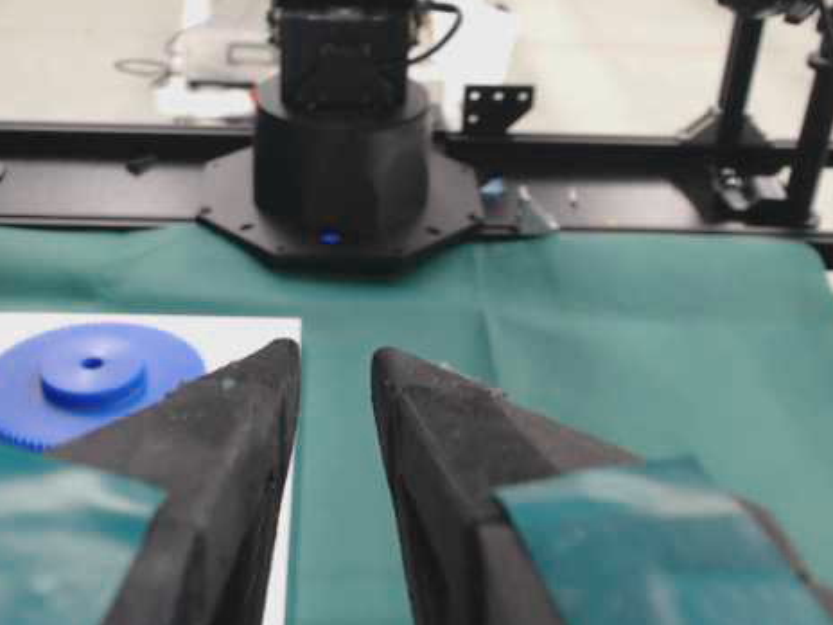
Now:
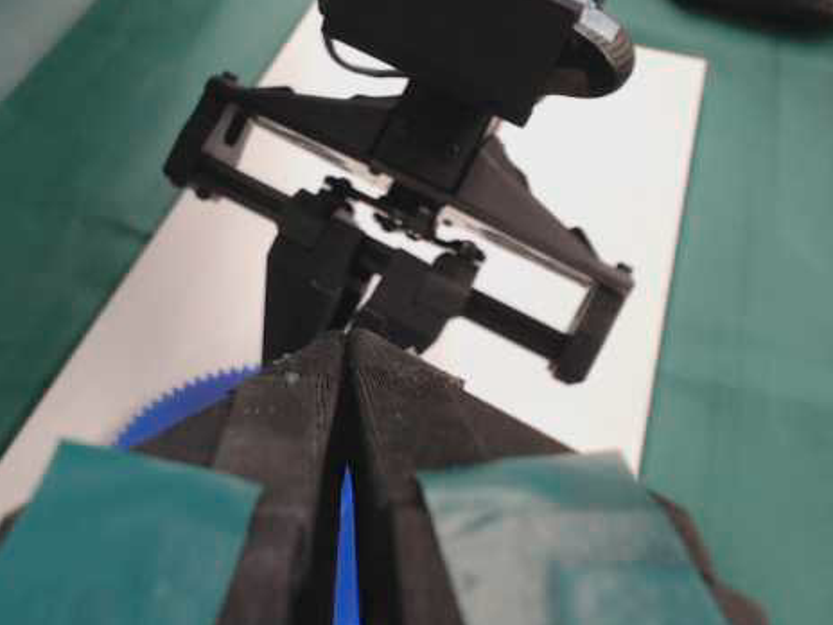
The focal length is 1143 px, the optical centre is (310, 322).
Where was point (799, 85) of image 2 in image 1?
[385, 324]
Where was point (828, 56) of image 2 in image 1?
[406, 293]
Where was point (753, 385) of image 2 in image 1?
[379, 612]
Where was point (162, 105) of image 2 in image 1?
out of view
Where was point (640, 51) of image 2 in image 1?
[242, 319]
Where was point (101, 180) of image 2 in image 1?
out of view
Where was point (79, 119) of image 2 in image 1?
out of view
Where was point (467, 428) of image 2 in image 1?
on the gripper
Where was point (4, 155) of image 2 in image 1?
out of view
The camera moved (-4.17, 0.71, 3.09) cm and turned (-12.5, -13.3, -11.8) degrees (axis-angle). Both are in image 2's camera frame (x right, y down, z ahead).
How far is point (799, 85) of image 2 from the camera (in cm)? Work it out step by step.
In image 1: (385, 324)
Lens distortion: small
Corrected for the turn = (385, 324) rotated by (12.5, 13.3, 11.8) degrees = (689, 111)
Disparity in x = 689 - 799 = -110 px
Pixels from centre = 689 - 310 = 379 px
Depth = (focal length · move right - pixels from centre · move ahead) / disparity = (1143 · (-4.17) - 379 · 3.09) / (-110) = (-4766.31 - 1171.11) / (-110) = -5937.42 / (-110) = 54.0 cm
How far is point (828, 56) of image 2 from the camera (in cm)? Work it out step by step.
In image 1: (406, 293)
Lens distortion: small
Corrected for the turn = (406, 293) rotated by (12.5, 13.3, 11.8) degrees = (721, 82)
Disparity in x = 721 - 828 = -107 px
Pixels from centre = 721 - 310 = 411 px
Depth = (focal length · move right - pixels from centre · move ahead) / disparity = (1143 · (-4.17) - 411 · 3.09) / (-107) = (-4766.31 - 1269.99) / (-107) = -6036.3 / (-107) = 56.4 cm
